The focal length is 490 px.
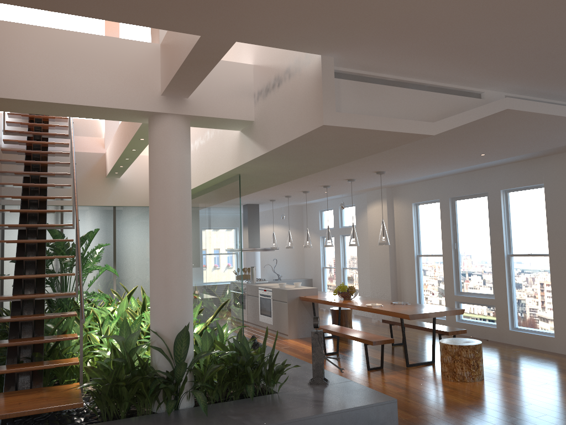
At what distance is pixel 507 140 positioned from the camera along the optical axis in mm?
4843

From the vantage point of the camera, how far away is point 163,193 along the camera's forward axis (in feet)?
12.2

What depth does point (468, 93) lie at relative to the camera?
3.79 m

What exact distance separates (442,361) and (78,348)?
12.7 feet

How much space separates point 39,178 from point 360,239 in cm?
701

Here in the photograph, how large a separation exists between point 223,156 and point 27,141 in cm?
312

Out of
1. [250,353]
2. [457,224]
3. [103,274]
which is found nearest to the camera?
[250,353]

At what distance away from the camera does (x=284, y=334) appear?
8491 mm

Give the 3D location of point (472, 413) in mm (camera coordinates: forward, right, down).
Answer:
(4394, 1697, 1801)

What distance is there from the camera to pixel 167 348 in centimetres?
359

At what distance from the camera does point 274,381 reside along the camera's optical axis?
12.7ft

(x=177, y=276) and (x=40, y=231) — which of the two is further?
(x=40, y=231)

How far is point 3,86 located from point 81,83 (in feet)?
1.61

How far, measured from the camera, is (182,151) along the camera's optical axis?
379cm

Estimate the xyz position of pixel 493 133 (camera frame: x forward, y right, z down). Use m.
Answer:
(4.53, 1.95, -0.73)

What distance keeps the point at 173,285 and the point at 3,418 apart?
1338mm

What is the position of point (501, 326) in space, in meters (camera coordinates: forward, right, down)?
(7.53, 3.35, 1.75)

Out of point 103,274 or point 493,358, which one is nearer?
point 493,358

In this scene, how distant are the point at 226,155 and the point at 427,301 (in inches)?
233

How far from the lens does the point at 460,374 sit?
5.42 metres

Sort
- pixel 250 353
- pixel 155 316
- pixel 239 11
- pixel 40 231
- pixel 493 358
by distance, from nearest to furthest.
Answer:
pixel 239 11 → pixel 155 316 → pixel 250 353 → pixel 40 231 → pixel 493 358

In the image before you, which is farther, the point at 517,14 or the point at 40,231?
the point at 40,231

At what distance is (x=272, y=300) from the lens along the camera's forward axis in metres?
8.93
